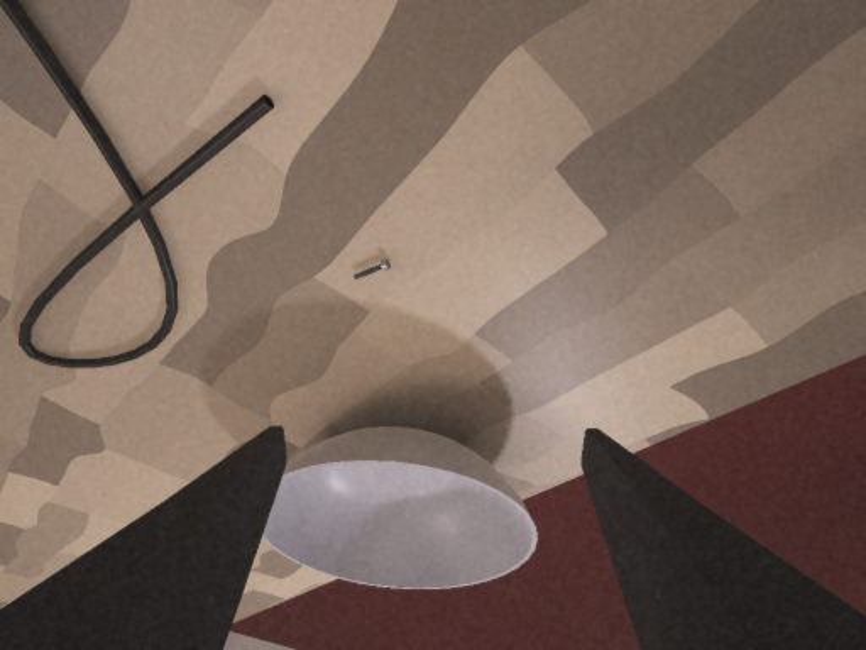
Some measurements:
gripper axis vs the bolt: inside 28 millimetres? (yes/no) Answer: no
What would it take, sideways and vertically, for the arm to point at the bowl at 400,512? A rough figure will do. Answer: 28 millimetres to the left / 189 millimetres down
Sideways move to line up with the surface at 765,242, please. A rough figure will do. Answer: 147 millimetres to the right
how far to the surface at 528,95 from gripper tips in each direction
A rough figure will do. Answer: 35 millimetres to the right / 105 millimetres up / 70 millimetres forward
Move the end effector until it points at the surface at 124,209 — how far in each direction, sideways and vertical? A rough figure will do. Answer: 144 millimetres to the left / 59 millimetres up
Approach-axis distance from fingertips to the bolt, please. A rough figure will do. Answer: 97 millimetres
